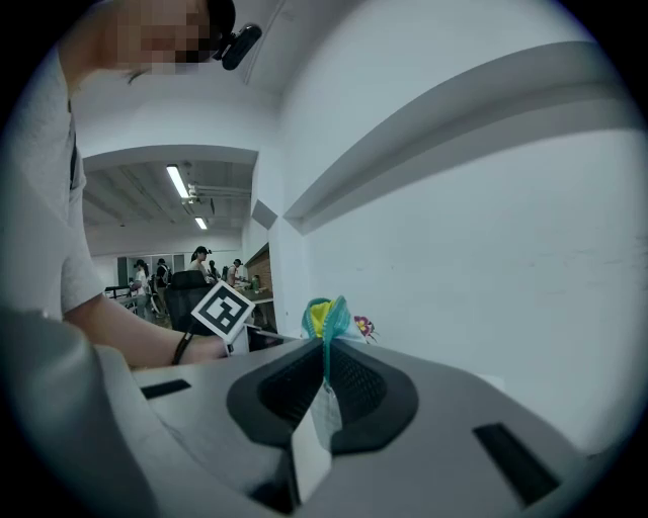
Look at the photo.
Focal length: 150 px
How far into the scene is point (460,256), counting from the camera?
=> ~35.6cm
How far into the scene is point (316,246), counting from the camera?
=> ~104.1cm
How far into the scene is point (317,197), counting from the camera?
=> ~87.9cm
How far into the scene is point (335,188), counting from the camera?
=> ~78.4cm
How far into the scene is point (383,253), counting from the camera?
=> ~59.0cm
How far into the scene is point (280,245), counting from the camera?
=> ~112.1cm
